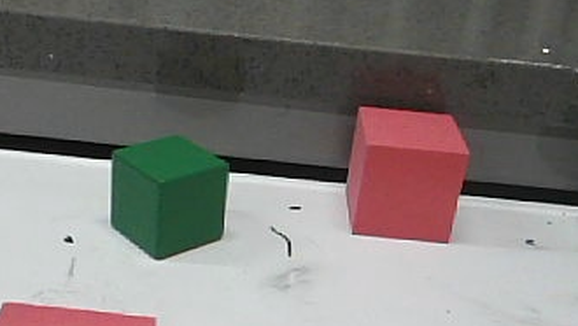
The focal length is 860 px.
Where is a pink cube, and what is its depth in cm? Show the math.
Position in the image: (407, 165)
Edge pixels: (400, 236), (414, 111)
Apparent span = √((414 − 400)² + (236 − 111)²) = 126 px
Physical span ≈ 8.0 cm
Depth = focal length × physical span / apparent span = 860 × 8.0 / 126 = 54.6 cm
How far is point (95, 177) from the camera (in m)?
0.558
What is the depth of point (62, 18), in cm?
54.5
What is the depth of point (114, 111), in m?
0.576
